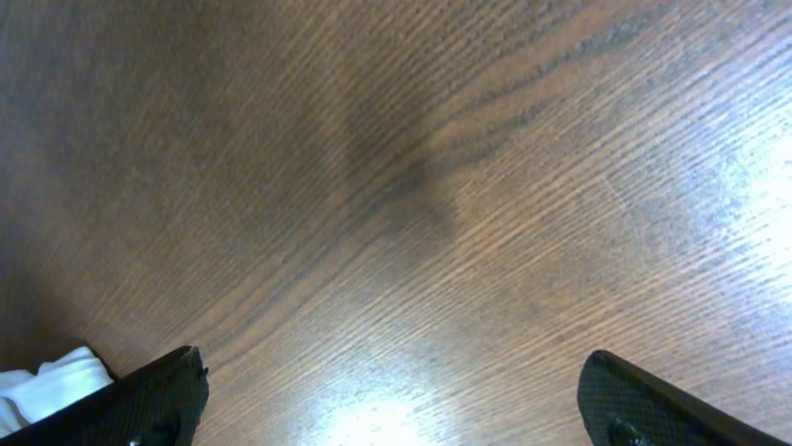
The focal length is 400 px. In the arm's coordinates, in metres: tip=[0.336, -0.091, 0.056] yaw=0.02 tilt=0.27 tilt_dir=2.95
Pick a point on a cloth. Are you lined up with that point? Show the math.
Cloth: pixel (34, 394)
Going straight down, the gripper lands at: (437, 251)
Error right in the image ≈ -0.235 m
Error up in the image ≈ -0.117 m
Image right, in the arm's axes = (cos(yaw), sin(yaw)) = (cos(0.02), sin(0.02)) = (1.000, 0.020)
Image up, in the arm's axes = (-sin(yaw), cos(yaw)) = (-0.020, 1.000)
Move = error right × image right + error up × image up = -0.235 × (1.000, 0.020) + (-0.117) × (-0.020, 1.000) = (-0.233, -0.122) m
Target = tip + move = (0.336, -0.091) + (-0.233, -0.122) = (0.103, -0.213) m
Distance to move = √((-0.233)² + (-0.122)²) = 0.263 m
Lined up (within 0.02 m)? 0.263 ≥ 0.02, so no
